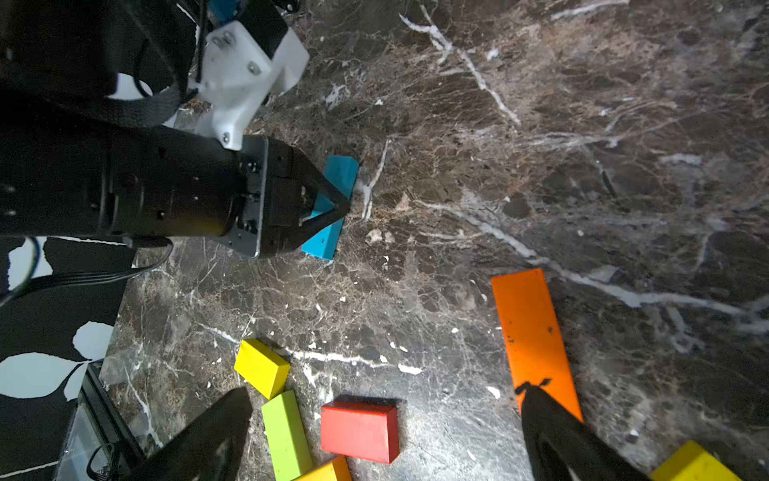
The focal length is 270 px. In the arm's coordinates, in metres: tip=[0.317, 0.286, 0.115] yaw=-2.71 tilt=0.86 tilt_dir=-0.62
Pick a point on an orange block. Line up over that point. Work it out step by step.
Orange block: at (533, 333)
Spot straight below the gripper: (459, 364)
Error right in the image ≈ 0.047 m
Error up in the image ≈ 0.020 m
Image right, in the arm's axes = (cos(yaw), sin(yaw)) = (cos(-2.71), sin(-2.71)) = (-0.908, -0.418)
Image up, in the arm's axes = (-sin(yaw), cos(yaw)) = (0.418, -0.908)
Move = error right × image right + error up × image up = 0.047 × (-0.908, -0.418) + 0.020 × (0.418, -0.908) = (-0.034, -0.038) m
New position = tip + move = (0.317, 0.286) + (-0.034, -0.038) = (0.283, 0.248) m
Distance to move = √((-0.034)² + (-0.038)²) = 0.051 m
Lined up before the move (within 0.02 m)? 0.051 ≥ 0.02, so no
